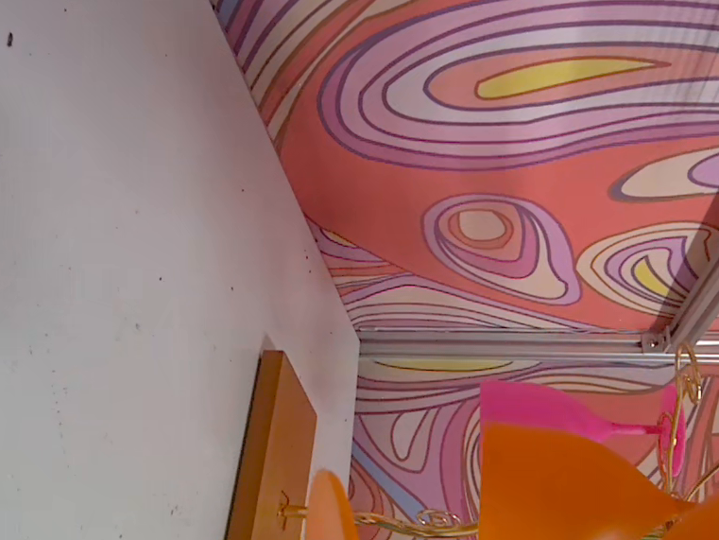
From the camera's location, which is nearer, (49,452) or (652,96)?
(49,452)

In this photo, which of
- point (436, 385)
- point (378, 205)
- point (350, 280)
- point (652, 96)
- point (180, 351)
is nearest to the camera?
point (180, 351)

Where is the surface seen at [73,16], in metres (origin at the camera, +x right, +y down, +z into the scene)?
(-0.127, -0.102, 0.300)

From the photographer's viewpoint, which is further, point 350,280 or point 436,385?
point 436,385

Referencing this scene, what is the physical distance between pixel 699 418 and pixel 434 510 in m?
0.382

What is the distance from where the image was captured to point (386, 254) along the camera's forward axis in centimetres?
78.0

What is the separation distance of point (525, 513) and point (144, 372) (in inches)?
8.91

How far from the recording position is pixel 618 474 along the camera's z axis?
1.179 ft

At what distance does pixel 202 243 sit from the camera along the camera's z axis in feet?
1.369

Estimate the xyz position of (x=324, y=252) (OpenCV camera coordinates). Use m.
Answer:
(-0.042, -0.016, 0.782)

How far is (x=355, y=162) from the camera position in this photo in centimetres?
64.3

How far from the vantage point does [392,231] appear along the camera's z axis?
0.740 metres

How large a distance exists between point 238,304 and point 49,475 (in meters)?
0.223

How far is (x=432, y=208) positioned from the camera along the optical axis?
701 mm

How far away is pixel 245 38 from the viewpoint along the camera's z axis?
524 millimetres

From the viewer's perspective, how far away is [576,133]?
23.55 inches

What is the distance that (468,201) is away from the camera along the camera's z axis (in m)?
0.690

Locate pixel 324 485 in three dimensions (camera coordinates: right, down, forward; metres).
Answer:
(-0.007, 0.038, 0.116)

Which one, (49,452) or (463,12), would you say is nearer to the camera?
(49,452)

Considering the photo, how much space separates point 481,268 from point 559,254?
0.305 feet

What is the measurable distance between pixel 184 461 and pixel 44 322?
14.5 cm

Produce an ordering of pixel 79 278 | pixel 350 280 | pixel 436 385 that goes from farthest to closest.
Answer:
pixel 436 385 > pixel 350 280 > pixel 79 278

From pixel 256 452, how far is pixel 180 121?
221 millimetres
